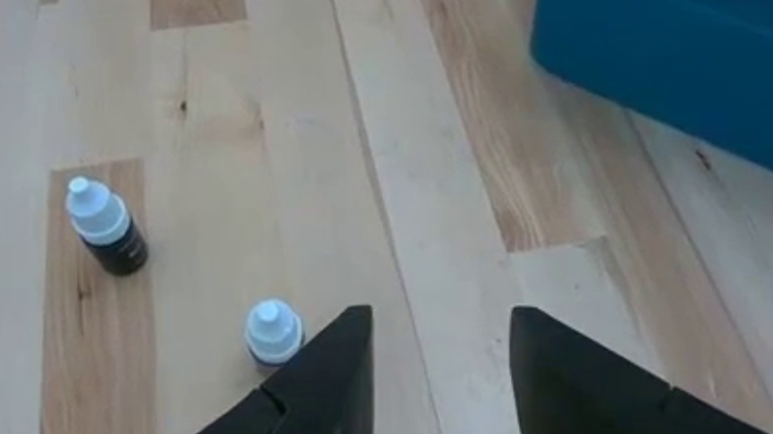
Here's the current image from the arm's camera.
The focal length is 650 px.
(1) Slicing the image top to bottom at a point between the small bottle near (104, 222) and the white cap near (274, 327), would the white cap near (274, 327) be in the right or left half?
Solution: Right
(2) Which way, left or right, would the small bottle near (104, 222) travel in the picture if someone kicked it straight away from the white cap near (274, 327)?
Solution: Left
